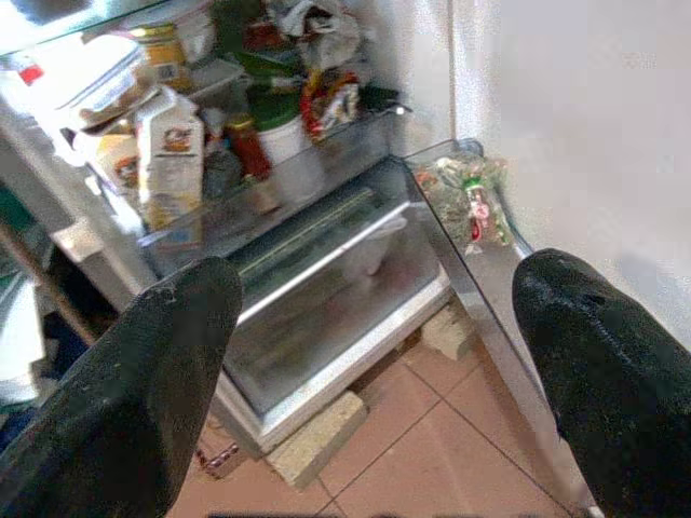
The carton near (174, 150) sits 57.2 cm from the camera.
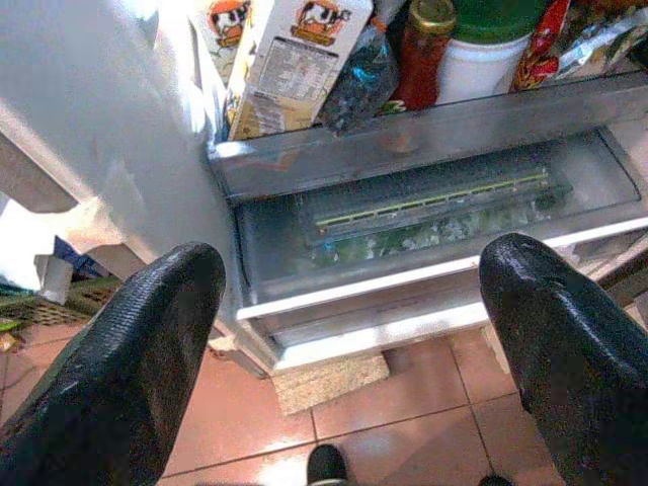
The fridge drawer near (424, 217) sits 46.0 cm from the camera.
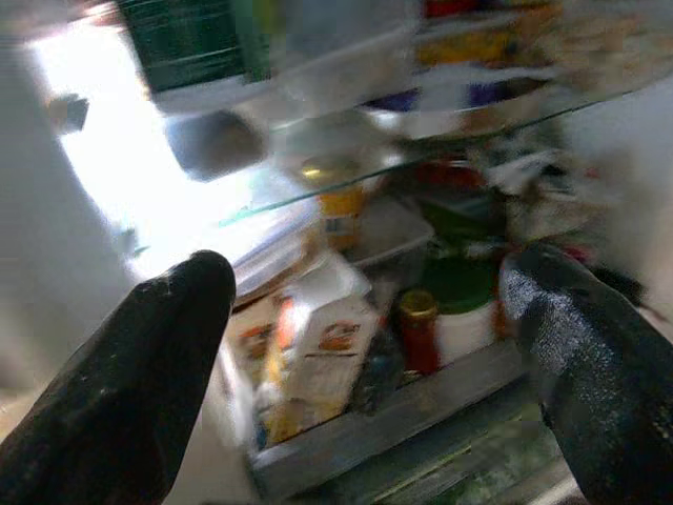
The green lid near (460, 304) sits 45.4 cm from the camera.
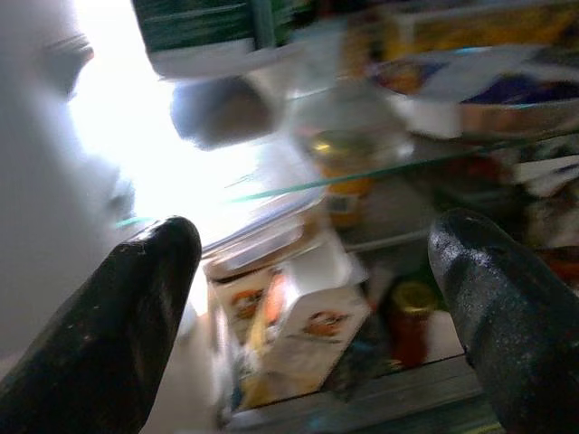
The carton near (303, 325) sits 32.2 cm from the camera.
